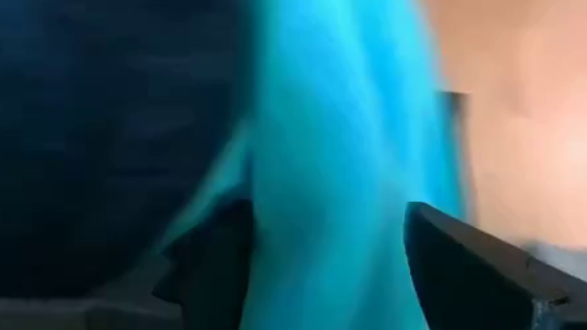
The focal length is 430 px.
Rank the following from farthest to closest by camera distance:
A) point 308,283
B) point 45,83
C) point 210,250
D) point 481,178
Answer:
1. point 481,178
2. point 45,83
3. point 308,283
4. point 210,250

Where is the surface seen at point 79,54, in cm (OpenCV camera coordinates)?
(-7.1, -3.7, 13.6)

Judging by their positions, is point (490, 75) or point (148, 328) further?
point (490, 75)

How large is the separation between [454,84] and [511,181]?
5.3cm

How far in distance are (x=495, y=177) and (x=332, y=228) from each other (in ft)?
0.406

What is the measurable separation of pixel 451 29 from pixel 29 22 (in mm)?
182

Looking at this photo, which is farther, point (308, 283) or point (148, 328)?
point (308, 283)

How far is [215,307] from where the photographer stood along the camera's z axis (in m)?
0.075

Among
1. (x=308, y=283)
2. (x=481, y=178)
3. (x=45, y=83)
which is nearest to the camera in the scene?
(x=308, y=283)

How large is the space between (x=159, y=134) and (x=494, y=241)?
102mm

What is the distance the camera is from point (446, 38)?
0.679ft

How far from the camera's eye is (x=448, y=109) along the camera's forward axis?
200mm

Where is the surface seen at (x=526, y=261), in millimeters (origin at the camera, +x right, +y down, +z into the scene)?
(39, 16, 72)

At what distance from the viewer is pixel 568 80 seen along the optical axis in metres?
0.218

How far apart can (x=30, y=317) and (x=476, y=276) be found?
2.53 inches

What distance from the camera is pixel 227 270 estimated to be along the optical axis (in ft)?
0.266

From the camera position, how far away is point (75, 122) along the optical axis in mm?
133

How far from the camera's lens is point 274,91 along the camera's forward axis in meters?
0.113

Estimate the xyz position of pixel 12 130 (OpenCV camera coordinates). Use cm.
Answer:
(-8.9, -1.1, 12.9)

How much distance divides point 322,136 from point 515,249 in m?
0.053

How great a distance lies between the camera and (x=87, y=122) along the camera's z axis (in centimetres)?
13.4

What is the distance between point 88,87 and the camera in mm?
135

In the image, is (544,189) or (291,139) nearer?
(291,139)
